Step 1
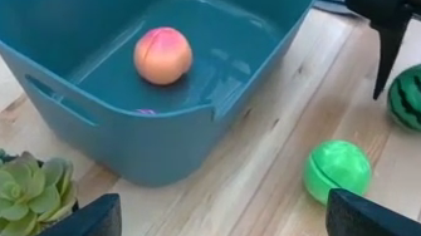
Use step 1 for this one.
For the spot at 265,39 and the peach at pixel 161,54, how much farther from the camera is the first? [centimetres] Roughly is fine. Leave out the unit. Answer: 8
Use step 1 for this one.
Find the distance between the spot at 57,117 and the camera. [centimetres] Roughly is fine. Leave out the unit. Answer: 30
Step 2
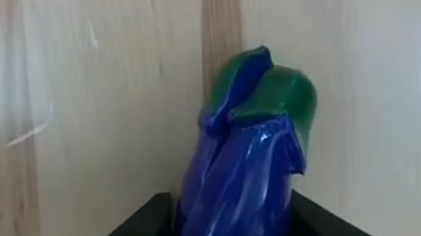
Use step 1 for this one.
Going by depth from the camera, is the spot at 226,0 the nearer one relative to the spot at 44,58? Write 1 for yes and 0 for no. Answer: 0
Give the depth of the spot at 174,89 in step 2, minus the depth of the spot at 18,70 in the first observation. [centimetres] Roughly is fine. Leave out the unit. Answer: -16
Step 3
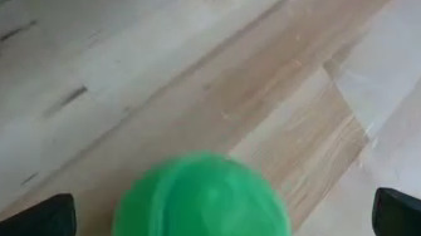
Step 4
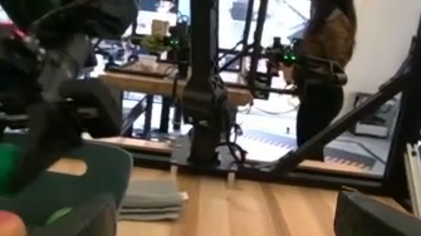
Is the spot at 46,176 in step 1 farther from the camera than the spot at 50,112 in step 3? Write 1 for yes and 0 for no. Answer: 1
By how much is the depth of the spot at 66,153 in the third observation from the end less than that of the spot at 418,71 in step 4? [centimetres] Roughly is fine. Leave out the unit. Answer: 64
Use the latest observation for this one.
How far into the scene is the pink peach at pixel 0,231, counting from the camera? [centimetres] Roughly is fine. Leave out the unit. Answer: 39
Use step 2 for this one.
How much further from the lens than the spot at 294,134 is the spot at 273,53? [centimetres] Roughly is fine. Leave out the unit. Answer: 2
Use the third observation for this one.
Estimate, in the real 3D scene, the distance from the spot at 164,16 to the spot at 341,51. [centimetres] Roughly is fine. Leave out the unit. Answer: 9
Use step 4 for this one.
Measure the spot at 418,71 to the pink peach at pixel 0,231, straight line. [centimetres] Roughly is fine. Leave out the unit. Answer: 71
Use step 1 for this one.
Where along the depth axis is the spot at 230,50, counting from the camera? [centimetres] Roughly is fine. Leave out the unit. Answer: 43
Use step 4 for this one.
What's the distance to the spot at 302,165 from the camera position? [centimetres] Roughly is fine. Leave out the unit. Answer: 85
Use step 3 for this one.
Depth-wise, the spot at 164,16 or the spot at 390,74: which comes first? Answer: spot at 164,16
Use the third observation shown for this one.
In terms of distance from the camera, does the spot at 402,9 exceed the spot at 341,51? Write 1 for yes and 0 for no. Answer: 1
